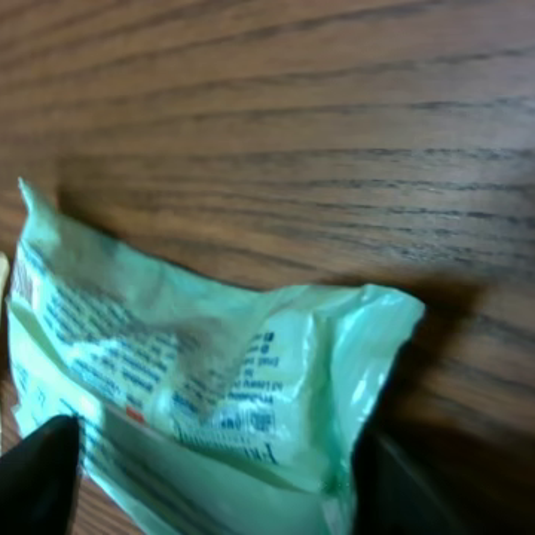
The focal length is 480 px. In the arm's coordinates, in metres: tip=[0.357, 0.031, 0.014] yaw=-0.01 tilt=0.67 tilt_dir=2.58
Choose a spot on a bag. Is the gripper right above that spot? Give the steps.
Bag: pixel (219, 378)
Spot straight below the gripper: (216, 442)
Gap right in the image ≈ 0.002 m
Gap up in the image ≈ 0.014 m
Image right, in the arm's axes = (cos(yaw), sin(yaw)) = (cos(-0.01), sin(-0.01)) = (1.000, -0.010)
Image up, in the arm's axes = (-sin(yaw), cos(yaw)) = (0.010, 1.000)
Move = gap right × image right + gap up × image up = 0.002 × (1.000, -0.010) + 0.014 × (0.010, 1.000) = (0.002, 0.014) m
Goal = tip + move = (0.357, 0.031) + (0.002, 0.014) = (0.359, 0.045) m
Length of the move = √(0.002² + 0.014²) = 0.014 m
Lined up (within 0.02 m)? 0.014 < 0.02, so yes
